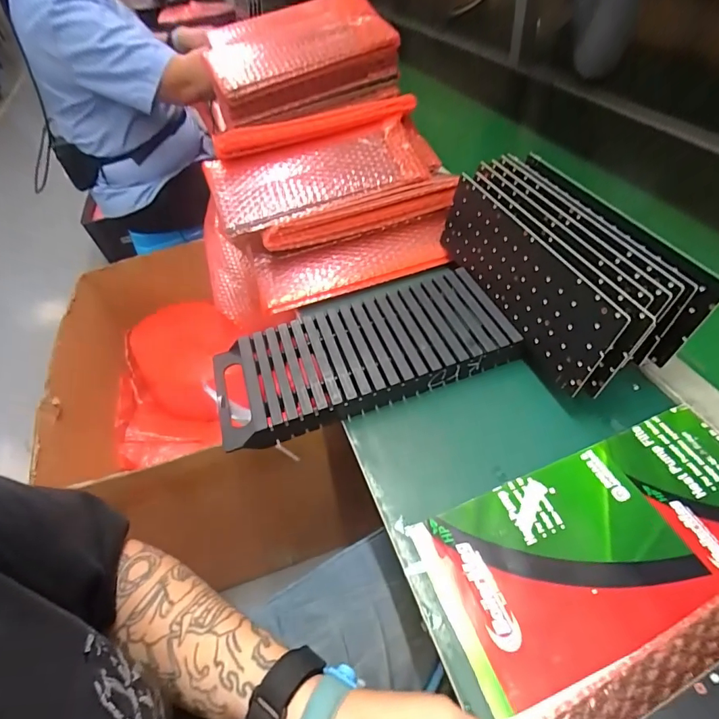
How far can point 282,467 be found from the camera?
0.717 metres

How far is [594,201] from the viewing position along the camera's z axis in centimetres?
45.7

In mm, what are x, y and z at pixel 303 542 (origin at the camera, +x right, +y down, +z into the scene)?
(-99, 320, 749)

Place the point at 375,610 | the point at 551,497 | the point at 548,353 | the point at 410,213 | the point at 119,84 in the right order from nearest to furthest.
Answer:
the point at 551,497 → the point at 548,353 → the point at 375,610 → the point at 410,213 → the point at 119,84

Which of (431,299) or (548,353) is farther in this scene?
(431,299)

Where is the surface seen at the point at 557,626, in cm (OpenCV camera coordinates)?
(14.2, 19.1, 30.7)

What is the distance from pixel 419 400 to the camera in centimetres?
45.5

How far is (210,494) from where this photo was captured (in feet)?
2.396

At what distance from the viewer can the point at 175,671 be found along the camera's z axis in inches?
12.00

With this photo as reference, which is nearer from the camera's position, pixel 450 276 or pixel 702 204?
pixel 450 276

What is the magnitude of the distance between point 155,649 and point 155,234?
1.237 m

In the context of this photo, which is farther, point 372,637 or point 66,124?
point 66,124

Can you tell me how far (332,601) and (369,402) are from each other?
225mm

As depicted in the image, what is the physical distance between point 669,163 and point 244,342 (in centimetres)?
113.4

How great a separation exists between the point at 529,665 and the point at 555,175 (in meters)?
0.480

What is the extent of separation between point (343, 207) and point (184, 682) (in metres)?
0.523

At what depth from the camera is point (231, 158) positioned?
59.5 centimetres

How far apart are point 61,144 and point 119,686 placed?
4.616ft

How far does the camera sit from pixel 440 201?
1.934ft

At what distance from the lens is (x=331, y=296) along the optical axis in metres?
0.565

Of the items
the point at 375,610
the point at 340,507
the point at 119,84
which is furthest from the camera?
the point at 119,84

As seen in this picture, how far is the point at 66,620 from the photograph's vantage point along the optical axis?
223mm

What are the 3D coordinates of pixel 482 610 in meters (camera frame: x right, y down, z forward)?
(0.092, 0.187, 0.319)
